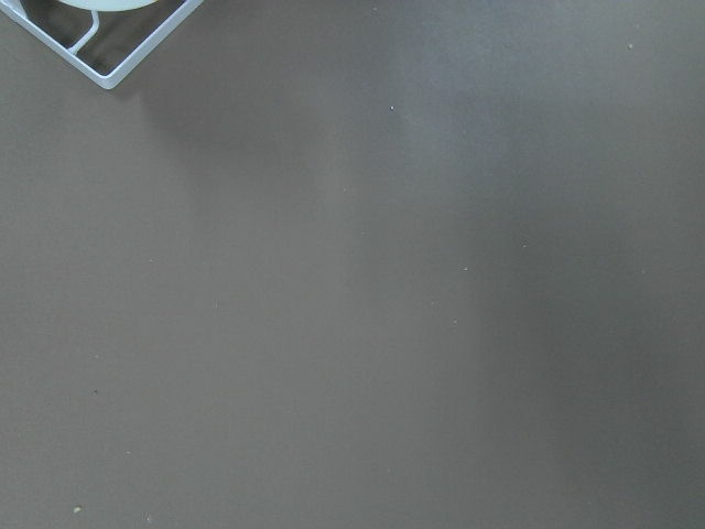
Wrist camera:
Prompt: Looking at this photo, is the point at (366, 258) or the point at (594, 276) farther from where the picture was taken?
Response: the point at (594, 276)

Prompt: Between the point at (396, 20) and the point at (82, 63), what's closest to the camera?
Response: the point at (82, 63)

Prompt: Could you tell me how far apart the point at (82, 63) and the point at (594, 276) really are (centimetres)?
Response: ~38.7cm

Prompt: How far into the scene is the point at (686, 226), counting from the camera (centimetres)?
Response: ~44.4cm

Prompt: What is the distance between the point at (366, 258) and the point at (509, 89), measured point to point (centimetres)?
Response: ~18.8cm

